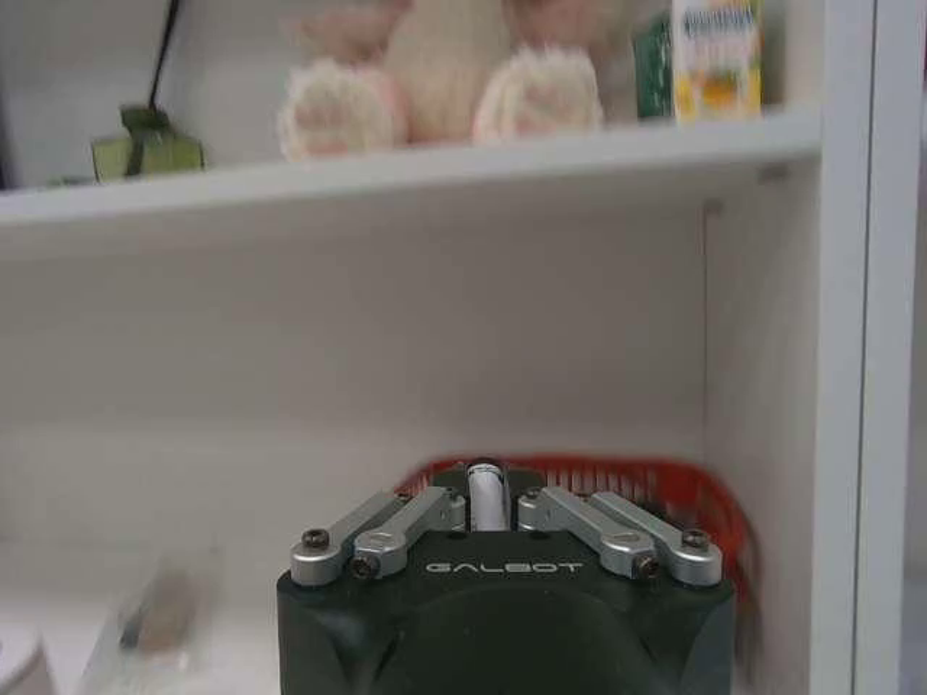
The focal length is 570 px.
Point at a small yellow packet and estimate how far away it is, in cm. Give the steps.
Position in the image: (716, 32)
Endpoints: (674, 61), (759, 61)
Size in the image = 759 - 674 = 85 px
Actual size: about 3.9 cm
Depth = focal length * actual size / size in the image = 570 * 3.9 / 85 = 26.2 cm
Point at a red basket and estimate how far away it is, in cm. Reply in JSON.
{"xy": [693, 500], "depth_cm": 45.2}
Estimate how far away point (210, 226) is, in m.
0.38
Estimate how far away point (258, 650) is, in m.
0.43
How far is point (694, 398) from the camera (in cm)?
48.1
